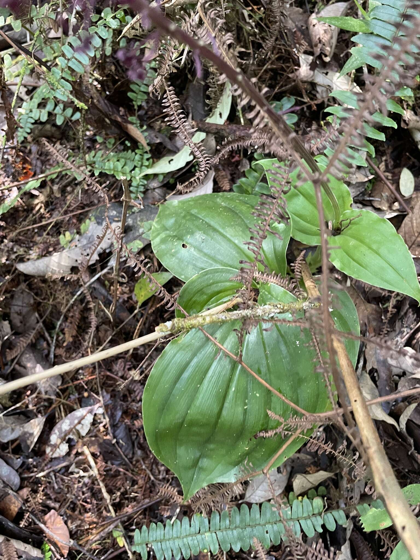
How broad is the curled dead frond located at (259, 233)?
0.7 inches
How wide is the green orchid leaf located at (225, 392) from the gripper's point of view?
5.6 inches
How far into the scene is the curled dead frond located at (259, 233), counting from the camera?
10.1 inches
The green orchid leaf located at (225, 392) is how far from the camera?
11.7 inches
